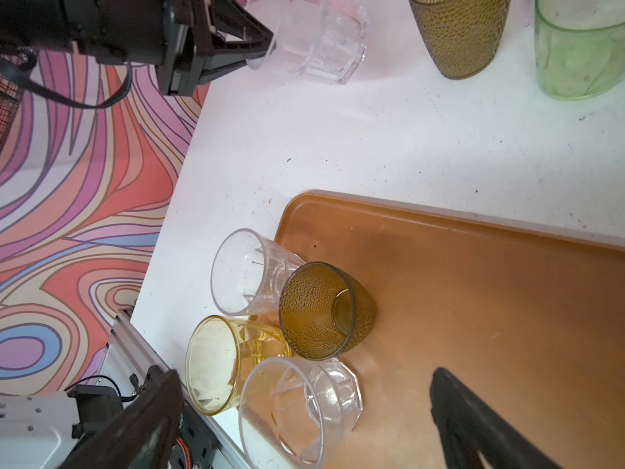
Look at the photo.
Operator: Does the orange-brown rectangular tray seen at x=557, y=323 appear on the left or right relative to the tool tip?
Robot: right
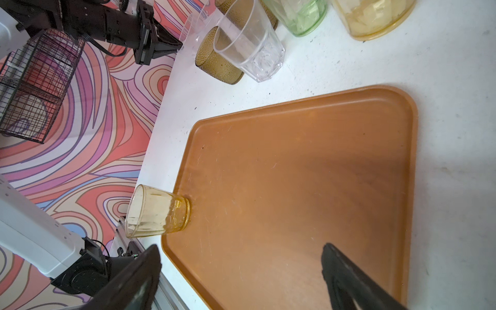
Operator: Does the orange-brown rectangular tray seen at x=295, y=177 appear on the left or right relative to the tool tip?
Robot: right
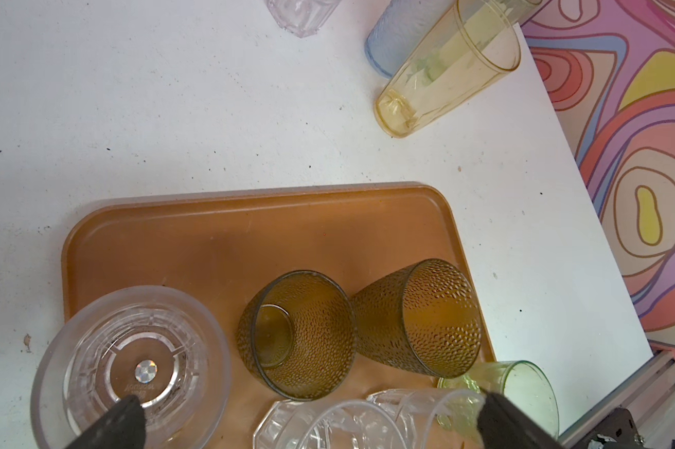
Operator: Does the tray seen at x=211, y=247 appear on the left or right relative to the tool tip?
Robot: left
